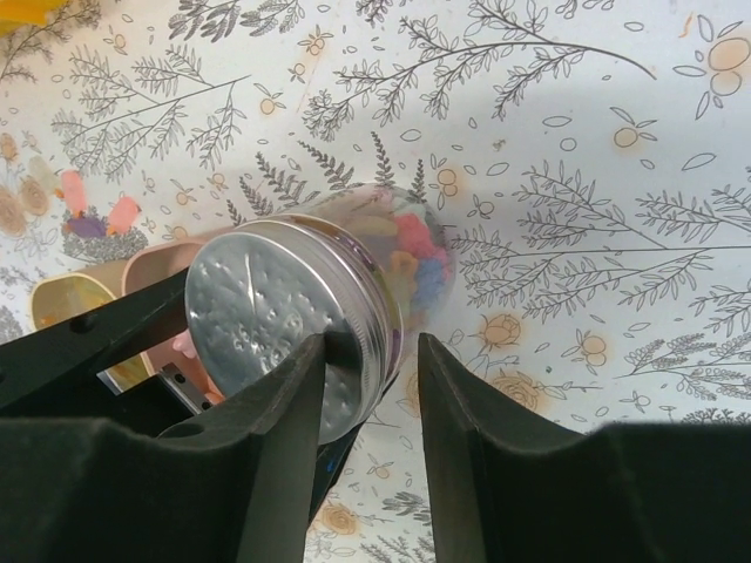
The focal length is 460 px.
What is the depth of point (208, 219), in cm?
29.0
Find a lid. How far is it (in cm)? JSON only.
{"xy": [270, 284], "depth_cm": 15.2}
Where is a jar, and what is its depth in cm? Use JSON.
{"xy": [353, 266], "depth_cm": 15.0}
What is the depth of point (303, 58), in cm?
23.3
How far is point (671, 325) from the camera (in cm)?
20.8
